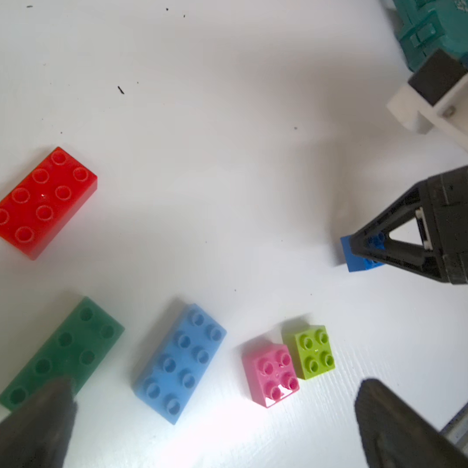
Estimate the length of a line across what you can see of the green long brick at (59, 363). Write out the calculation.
True size ≈ 3.1 cm
Edges: (40, 347), (84, 384)
Size in the image = sqrt((84 - 40)^2 + (384 - 347)^2) = 57 px
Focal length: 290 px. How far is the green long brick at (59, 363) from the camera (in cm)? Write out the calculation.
Distance from the camera = focal length * true size / size in the image = 290 * 3.1 / 57 = 15.8 cm
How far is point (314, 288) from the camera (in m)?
0.267
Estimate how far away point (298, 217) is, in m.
0.280
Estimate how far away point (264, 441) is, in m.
0.217
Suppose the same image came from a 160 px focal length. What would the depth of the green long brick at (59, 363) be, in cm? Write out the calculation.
Distance from the camera = focal length * true size / size in the image = 160 * 3.1 / 57 = 8.7 cm
